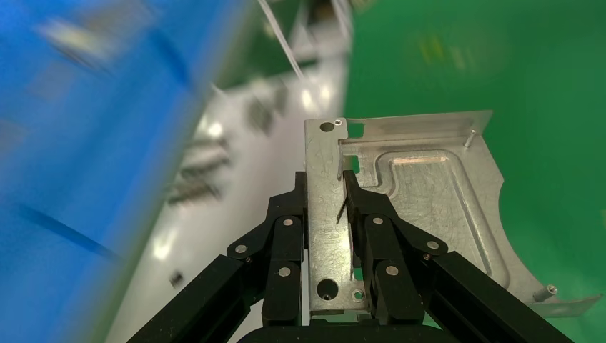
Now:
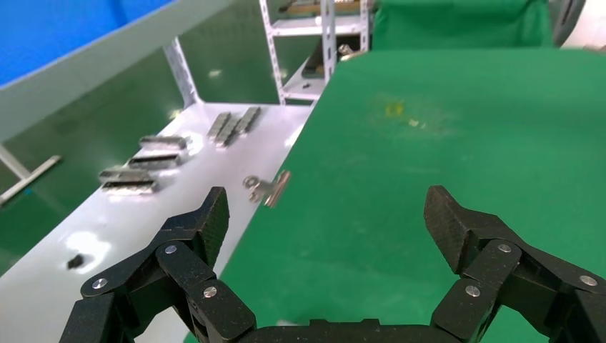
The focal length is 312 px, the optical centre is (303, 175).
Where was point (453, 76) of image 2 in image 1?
out of view
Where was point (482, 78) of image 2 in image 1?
out of view
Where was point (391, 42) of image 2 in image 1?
out of view
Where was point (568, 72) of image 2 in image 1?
out of view
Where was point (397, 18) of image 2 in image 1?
out of view
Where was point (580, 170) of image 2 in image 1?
out of view
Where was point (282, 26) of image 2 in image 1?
out of view
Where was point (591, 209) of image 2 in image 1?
out of view
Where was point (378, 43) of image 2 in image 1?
out of view
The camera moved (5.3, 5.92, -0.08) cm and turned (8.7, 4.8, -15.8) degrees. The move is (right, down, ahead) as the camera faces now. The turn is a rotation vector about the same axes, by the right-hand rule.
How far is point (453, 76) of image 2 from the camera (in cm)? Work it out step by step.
Same point in image 1: out of view, so can't triangulate
Depth by eye ≈ 69.0 cm
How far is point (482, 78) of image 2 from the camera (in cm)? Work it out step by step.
Same point in image 1: out of view, so can't triangulate
Depth by eye ≈ 66.6 cm
